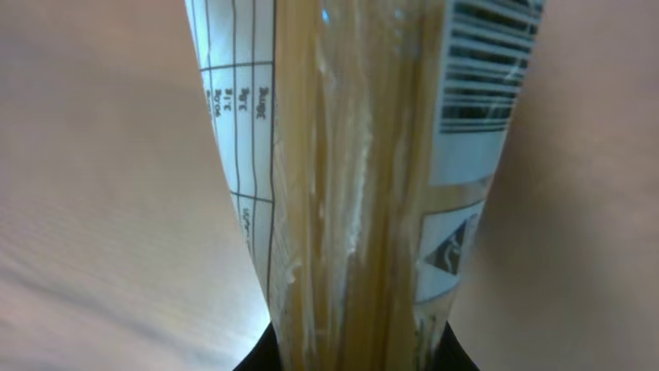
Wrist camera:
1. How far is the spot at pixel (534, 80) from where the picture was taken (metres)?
0.235 m
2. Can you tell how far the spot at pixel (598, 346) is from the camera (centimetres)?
23.4 cm
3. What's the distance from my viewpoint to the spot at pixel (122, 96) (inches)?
10.1 in
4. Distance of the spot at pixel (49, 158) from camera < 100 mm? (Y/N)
N
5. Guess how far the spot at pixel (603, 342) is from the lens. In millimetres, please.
234 mm
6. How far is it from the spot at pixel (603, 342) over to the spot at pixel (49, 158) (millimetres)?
435 mm
